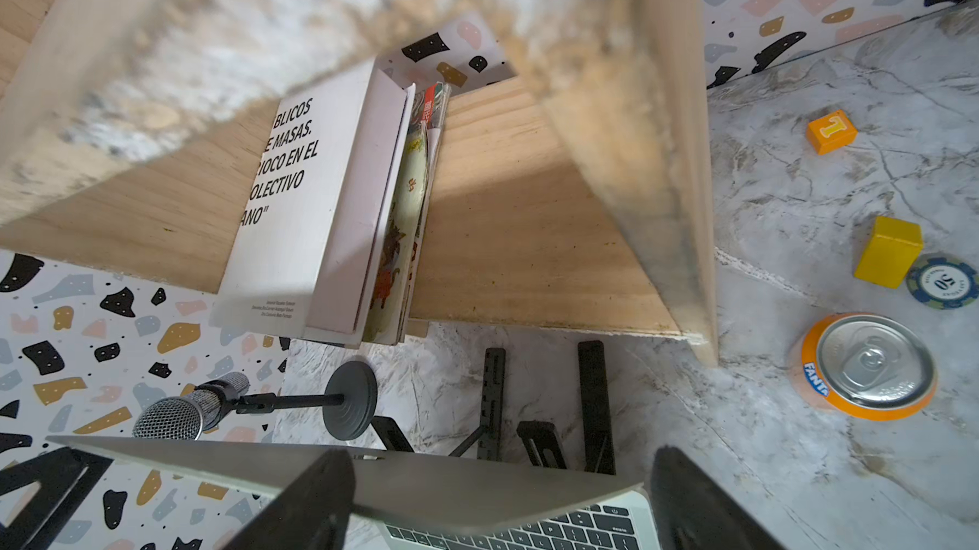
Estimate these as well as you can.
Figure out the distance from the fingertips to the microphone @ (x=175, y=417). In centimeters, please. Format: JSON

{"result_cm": 40.5}

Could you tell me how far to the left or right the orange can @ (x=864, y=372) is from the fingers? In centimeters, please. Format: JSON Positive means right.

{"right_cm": 22.4}

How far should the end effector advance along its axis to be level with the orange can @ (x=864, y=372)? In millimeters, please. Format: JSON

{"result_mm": 115}

